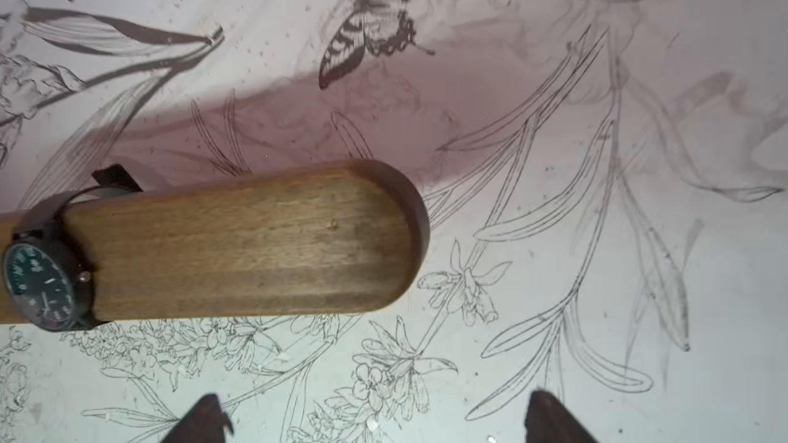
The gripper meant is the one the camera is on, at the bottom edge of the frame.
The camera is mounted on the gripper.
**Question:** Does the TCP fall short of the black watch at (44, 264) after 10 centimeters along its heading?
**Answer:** No.

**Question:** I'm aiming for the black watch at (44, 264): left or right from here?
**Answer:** Left.

